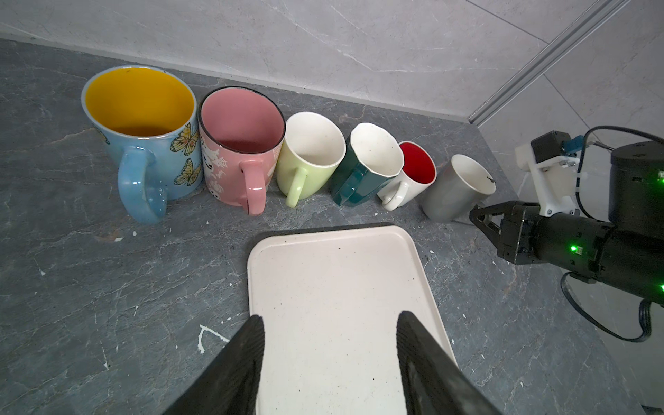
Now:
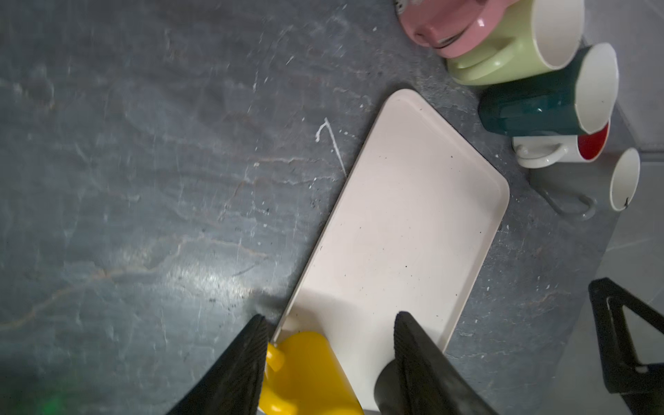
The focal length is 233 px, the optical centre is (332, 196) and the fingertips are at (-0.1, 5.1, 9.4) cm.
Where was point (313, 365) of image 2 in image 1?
out of view
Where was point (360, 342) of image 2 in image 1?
out of view
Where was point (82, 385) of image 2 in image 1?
out of view
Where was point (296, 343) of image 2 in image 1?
out of view
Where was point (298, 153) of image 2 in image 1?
[188, 382]
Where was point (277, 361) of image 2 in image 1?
out of view
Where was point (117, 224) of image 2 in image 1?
out of view
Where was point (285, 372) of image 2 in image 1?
out of view
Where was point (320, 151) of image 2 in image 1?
[211, 358]
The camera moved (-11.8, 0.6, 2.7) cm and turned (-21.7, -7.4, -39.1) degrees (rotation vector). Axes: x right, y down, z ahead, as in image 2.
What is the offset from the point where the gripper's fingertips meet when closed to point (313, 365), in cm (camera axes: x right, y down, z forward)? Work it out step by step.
In image 1: out of view, so can't triangulate
Depth ≈ 23.0 cm
Right of the camera ≈ -1.9 cm
Down from the camera ≈ 15.6 cm
Offset = (right, down, depth) - fingertips = (-1.9, 15.6, 23.0) - (-0.1, 5.1, 9.4) = (-1.8, 10.5, 13.6) cm
If I closed now, would that point be between the fingertips? no
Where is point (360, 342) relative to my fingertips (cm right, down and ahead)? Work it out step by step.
In image 1: out of view, so can't triangulate
Depth ≈ 30.7 cm
Right of the camera ≈ 3.8 cm
Down from the camera ≈ 18.0 cm
Offset = (right, down, depth) - fingertips = (3.8, 18.0, 30.7) - (-0.1, 5.1, 9.4) = (3.9, 12.9, 21.3) cm
If I closed now, would that point be between the fingertips? no
